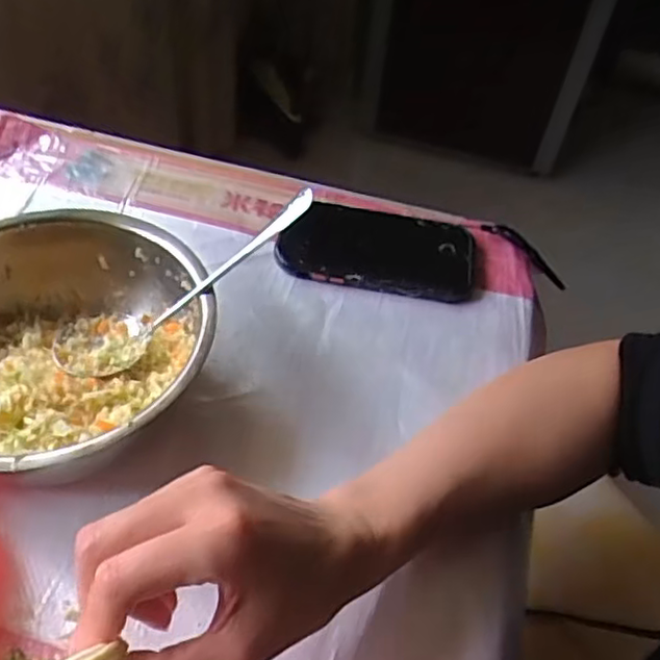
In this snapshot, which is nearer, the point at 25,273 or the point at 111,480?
the point at 111,480

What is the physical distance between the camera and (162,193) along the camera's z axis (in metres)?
0.585

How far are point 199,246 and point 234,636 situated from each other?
0.338 meters

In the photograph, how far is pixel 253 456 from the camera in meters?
0.421

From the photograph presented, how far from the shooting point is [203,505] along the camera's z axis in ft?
0.865

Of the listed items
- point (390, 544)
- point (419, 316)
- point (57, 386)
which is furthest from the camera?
point (419, 316)

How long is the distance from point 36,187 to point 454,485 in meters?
0.422

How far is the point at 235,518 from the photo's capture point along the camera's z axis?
0.258 meters

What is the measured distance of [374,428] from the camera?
43.6cm

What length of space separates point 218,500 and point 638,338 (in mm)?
305

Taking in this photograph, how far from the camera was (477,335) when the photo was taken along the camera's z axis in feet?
1.651

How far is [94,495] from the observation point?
39.0cm

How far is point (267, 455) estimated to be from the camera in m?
0.422

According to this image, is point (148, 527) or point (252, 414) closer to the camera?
point (148, 527)

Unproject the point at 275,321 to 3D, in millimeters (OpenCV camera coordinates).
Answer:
(-39, -6, 489)

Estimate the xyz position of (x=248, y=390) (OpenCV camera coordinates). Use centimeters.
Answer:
(-5.4, 4.0, 44.9)

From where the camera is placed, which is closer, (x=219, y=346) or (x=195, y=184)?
(x=219, y=346)

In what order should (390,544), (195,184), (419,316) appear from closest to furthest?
(390,544), (419,316), (195,184)

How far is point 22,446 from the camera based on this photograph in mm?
349

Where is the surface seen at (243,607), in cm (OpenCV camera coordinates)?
(-3.4, 10.9, 26.7)

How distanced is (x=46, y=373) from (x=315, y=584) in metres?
0.196

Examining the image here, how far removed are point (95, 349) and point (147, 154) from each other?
0.858ft

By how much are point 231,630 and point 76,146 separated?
48.9cm
